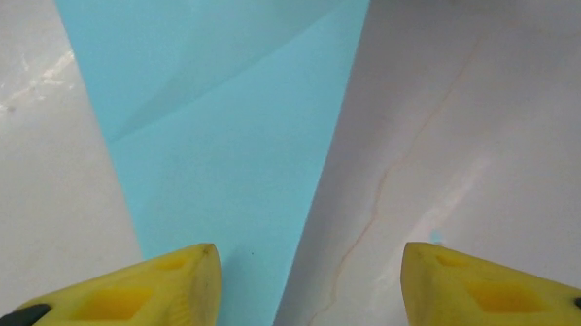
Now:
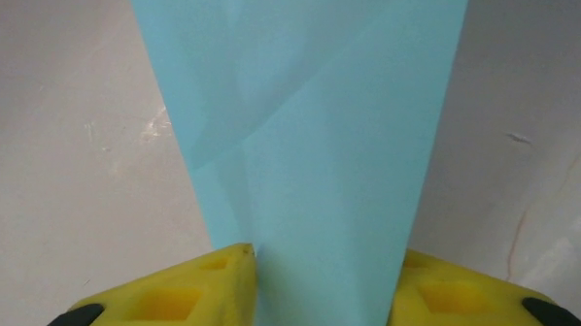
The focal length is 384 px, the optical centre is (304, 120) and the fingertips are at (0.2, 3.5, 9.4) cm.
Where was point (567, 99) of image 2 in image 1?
[415, 92]
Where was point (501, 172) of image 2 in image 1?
[372, 143]
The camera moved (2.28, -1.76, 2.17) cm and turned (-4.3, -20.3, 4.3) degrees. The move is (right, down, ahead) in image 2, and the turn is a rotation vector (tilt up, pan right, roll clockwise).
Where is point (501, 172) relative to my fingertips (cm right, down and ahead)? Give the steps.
Same point in image 1: (372, 143)
Lens distortion: small
Without the rotation = (372, 143) rotated by (4.3, 20.3, -4.3) degrees = (529, 104)
Parallax in y = 104 − 172 = -68 px
Pixels from centre = 104 − 120 = -16 px
Depth = (focal length × move down − pixels from centre × move ahead) / parallax = (384 × (-1.76) − (-16) × 2.17) / (-68) = (-675.84 − (-34.72)) / (-68) = -641.12 / (-68) = 9.4 cm
Right of the camera = (x − centre x) × depth / focal length = (501 − 304) × 9.4 / 384 = 4.8 cm
Down from the camera = (y − centre y) × depth / focal length = (172 − 120) × 9.4 / 384 = 1.3 cm
From the fingertips = (right, down, depth) − fingertips = (4.8, 1.3, 9.4) − (0.2, 3.5, 9.4) = (4.6, -2.2, 0.0) cm
Between the fingers? no
